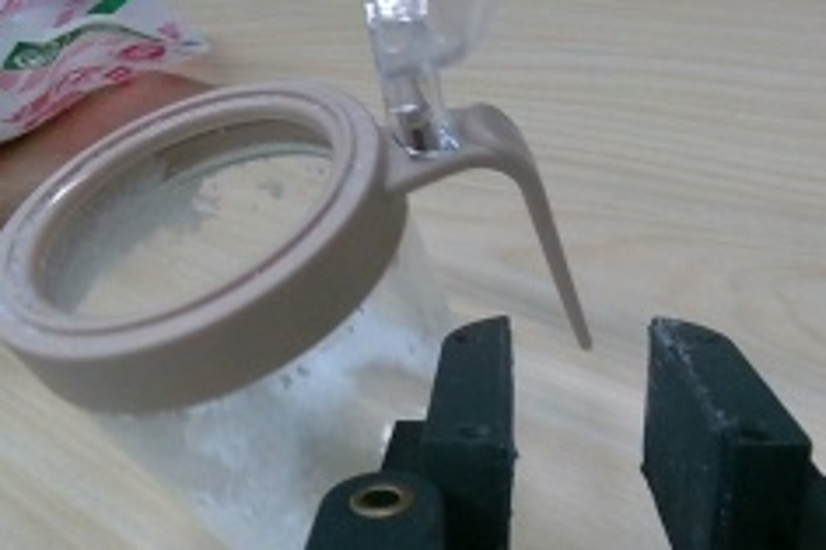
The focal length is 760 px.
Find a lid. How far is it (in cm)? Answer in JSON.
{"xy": [264, 257], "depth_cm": 12.4}
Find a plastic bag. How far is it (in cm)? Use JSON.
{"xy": [68, 26], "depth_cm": 30.6}
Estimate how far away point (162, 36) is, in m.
0.353
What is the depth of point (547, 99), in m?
0.313
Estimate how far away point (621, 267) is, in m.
0.239
